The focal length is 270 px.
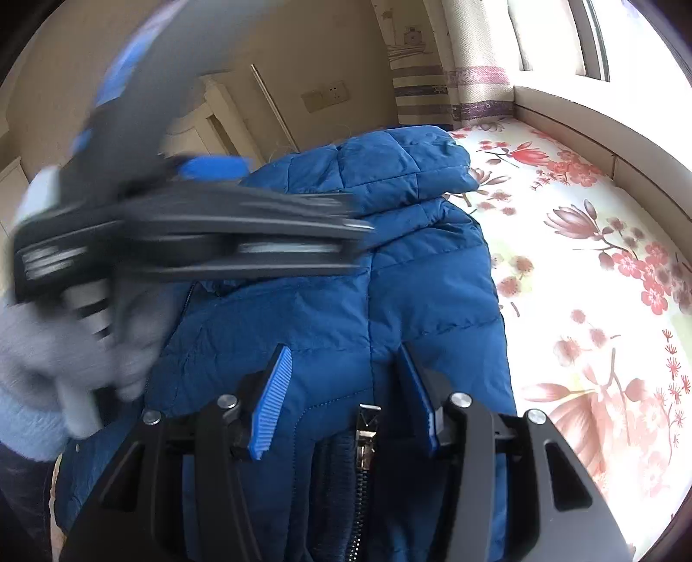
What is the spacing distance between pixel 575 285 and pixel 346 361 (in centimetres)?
14.3

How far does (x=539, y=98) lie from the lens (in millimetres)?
229

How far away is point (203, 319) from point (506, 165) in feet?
1.084

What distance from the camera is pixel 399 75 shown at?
609 mm

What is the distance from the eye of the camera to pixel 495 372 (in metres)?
0.097

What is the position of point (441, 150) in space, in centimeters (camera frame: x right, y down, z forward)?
(7.4, -10.2, 17.7)

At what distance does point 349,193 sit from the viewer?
0.175m

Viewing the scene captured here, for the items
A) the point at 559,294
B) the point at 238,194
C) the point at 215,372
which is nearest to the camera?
the point at 238,194

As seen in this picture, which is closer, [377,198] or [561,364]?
[561,364]

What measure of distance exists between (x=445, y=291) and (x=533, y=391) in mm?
69

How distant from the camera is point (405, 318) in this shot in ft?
0.423

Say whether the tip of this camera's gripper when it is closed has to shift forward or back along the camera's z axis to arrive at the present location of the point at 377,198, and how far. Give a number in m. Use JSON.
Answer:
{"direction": "forward", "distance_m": 0.044}

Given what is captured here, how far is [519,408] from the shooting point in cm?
9.3

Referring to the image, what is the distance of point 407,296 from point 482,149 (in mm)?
264

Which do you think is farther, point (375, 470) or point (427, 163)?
point (427, 163)

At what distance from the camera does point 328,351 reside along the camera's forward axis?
132 mm

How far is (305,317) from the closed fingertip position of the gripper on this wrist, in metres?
0.037

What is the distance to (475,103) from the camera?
0.307 meters

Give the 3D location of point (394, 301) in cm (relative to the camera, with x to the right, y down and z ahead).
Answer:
(2.6, 0.9, 13.8)

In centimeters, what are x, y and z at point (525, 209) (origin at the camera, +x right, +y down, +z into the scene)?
(14.8, -6.1, 17.7)

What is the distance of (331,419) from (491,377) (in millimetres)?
73

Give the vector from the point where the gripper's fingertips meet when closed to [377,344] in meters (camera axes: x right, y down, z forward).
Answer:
(0.015, -0.008, -0.003)

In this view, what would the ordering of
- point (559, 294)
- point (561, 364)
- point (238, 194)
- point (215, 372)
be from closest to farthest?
point (238, 194), point (561, 364), point (559, 294), point (215, 372)

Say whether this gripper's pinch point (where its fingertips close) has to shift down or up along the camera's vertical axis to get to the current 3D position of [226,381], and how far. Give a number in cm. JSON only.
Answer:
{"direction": "down", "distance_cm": 2.2}

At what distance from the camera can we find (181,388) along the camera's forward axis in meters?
0.153

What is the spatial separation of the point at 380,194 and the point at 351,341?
99 mm
